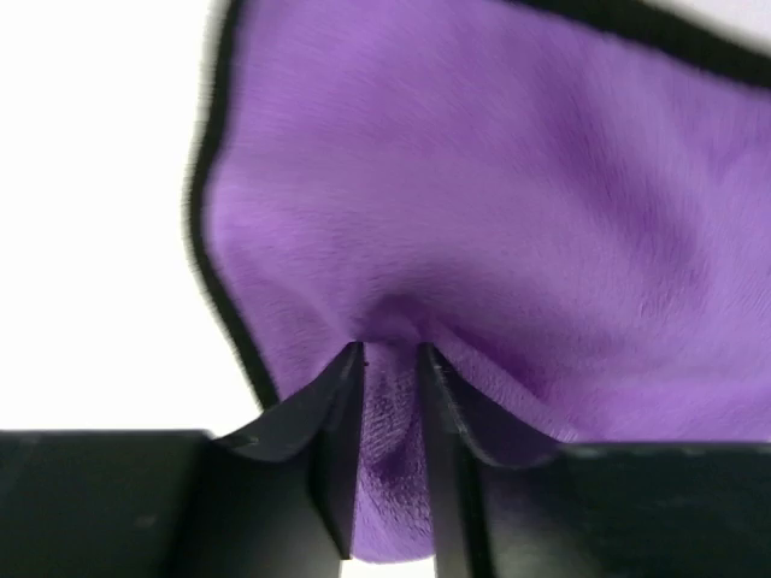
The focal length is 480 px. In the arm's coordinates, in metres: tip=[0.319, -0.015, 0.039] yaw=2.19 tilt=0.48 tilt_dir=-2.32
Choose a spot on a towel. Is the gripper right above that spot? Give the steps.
Towel: pixel (521, 186)
Spot straight below the gripper: (391, 349)
Offset right in the image ≈ 0.038 m
Offset up in the image ≈ 0.050 m
Image right, in the arm's axes = (cos(yaw), sin(yaw)) = (cos(2.19), sin(2.19)) = (-0.580, 0.814)
Image up, in the arm's axes = (-sin(yaw), cos(yaw)) = (-0.814, -0.580)
Move = offset right × image right + offset up × image up = 0.038 × (-0.580, 0.814) + 0.050 × (-0.814, -0.580) = (-0.063, 0.002) m
Goal = tip + move = (0.319, -0.015) + (-0.063, 0.002) = (0.256, -0.013) m
Distance to move = √((-0.063)² + 0.002²) = 0.063 m
Lined up (within 0.02 m)? 0.063 ≥ 0.02, so no
